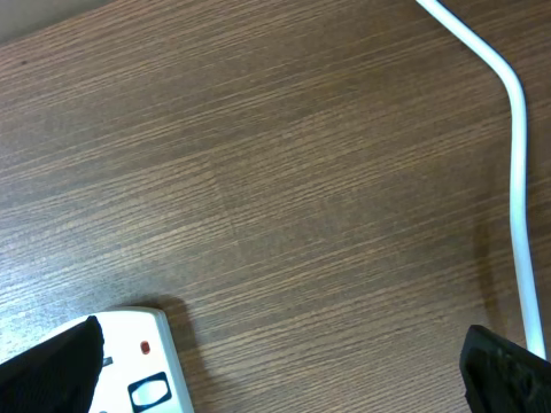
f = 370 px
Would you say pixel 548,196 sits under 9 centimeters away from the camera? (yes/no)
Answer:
no
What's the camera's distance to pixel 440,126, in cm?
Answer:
About 23.2 centimeters.
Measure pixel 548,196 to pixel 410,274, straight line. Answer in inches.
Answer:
About 3.8 inches apart.
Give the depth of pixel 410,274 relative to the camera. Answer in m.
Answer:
Somewhere near 0.219 meters.
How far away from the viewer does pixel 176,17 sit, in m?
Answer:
I'd say 0.260 meters.
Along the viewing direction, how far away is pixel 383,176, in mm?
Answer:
I'd say 230 millimeters.
